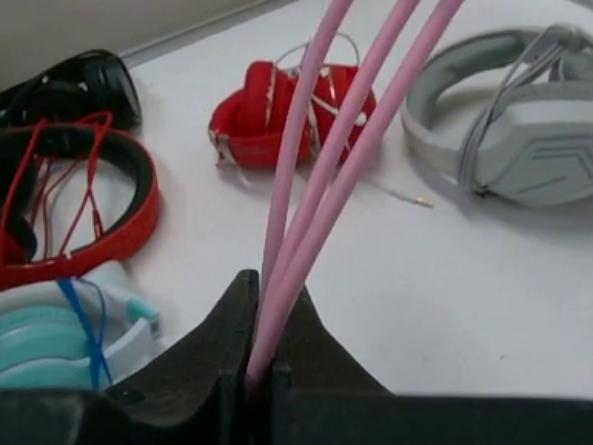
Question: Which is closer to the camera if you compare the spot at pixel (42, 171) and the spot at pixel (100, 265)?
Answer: spot at pixel (100, 265)

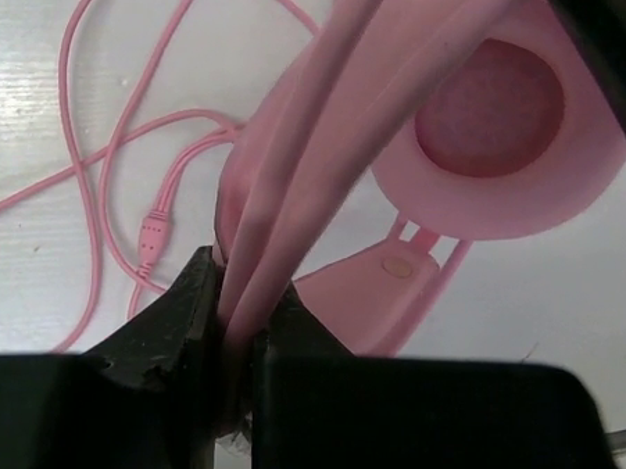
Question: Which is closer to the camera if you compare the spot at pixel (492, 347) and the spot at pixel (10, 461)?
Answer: spot at pixel (10, 461)

